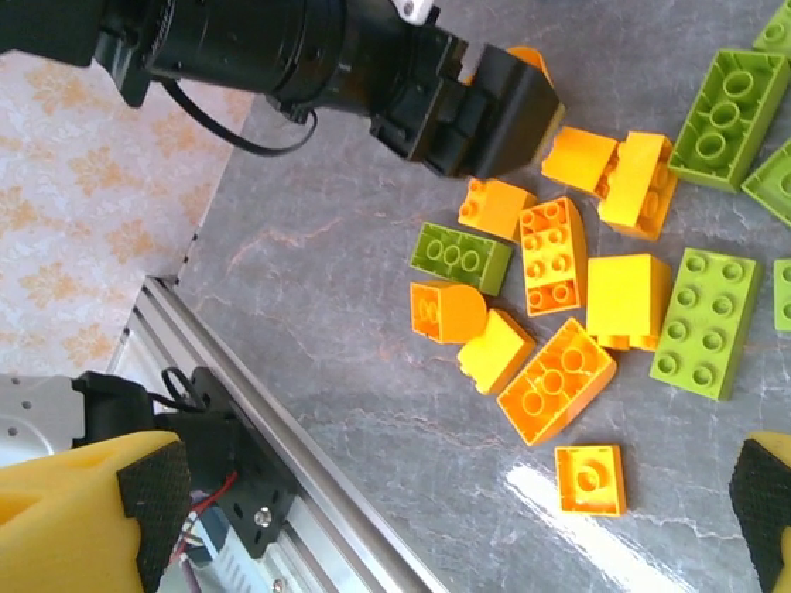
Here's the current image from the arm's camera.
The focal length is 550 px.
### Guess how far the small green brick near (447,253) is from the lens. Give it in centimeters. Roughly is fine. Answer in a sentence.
Along the camera's viewing axis, the small green brick near (447,253) is 36 centimeters out.

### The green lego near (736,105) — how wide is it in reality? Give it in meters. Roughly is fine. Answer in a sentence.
The width across the green lego near (736,105) works out to 0.04 meters.

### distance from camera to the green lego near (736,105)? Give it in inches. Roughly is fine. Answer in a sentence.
Looking through the camera, the green lego near (736,105) is about 10 inches away.

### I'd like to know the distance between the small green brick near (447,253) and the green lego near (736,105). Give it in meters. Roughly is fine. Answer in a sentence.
The real-world distance between the small green brick near (447,253) and the green lego near (736,105) is approximately 0.18 meters.

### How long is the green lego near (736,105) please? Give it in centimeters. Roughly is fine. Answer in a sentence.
Measured end to end, the green lego near (736,105) is approximately 7 centimeters.

